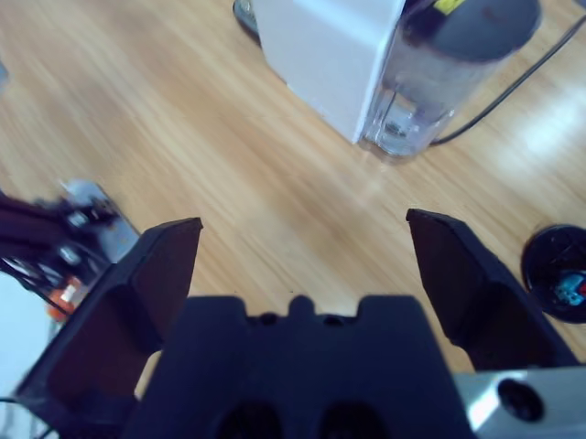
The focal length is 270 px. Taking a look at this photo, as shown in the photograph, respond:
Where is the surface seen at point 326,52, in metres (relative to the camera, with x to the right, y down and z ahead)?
(0.024, -0.168, 0.253)

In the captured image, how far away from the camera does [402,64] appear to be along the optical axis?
207 millimetres

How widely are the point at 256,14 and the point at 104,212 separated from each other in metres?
0.283

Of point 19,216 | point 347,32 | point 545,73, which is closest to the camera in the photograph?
point 347,32

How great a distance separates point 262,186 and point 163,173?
12.9cm

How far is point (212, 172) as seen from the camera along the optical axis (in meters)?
0.344

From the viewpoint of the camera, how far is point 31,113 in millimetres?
373

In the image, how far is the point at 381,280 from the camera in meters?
0.310

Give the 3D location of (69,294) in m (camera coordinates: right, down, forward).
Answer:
(-0.256, 0.068, 0.297)

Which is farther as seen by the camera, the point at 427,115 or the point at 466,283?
the point at 427,115

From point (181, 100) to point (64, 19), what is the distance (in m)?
0.269

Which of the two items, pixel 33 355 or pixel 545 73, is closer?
pixel 33 355

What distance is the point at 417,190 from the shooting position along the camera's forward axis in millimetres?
330

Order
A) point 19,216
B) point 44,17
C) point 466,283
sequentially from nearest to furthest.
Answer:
point 466,283 → point 19,216 → point 44,17

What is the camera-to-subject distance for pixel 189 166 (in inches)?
13.64

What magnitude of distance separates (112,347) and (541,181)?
0.438 meters

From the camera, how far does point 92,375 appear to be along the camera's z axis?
6.1cm

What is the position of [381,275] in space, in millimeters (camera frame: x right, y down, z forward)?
(93, 50, 311)

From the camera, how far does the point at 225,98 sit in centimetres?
36.6

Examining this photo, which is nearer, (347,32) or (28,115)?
(347,32)

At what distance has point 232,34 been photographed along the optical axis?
388mm

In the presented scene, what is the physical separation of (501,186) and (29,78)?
674 millimetres

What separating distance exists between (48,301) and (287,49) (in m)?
0.384
